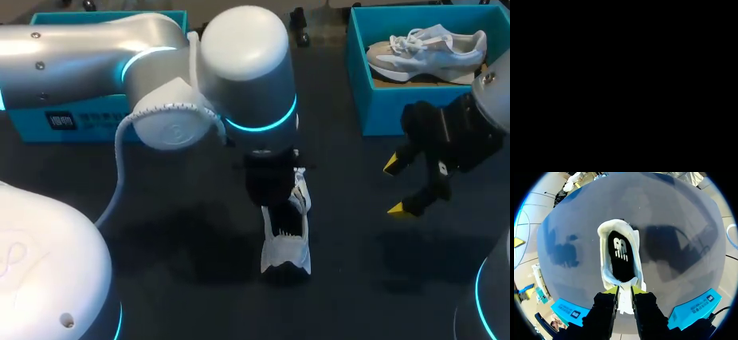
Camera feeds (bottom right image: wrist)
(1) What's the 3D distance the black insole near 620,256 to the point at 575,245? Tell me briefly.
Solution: Around 0.195 m, point to point.
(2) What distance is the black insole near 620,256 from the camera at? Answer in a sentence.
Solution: I'd say 0.186 m.
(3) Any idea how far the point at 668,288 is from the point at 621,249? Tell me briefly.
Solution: Straight line: 0.222 m.
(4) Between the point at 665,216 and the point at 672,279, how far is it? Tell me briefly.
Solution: Straight line: 0.217 m.
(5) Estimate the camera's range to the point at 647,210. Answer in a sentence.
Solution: It's roughly 0.187 m from the lens.
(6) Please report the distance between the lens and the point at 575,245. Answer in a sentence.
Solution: The camera is 0.238 m from the point at 575,245.
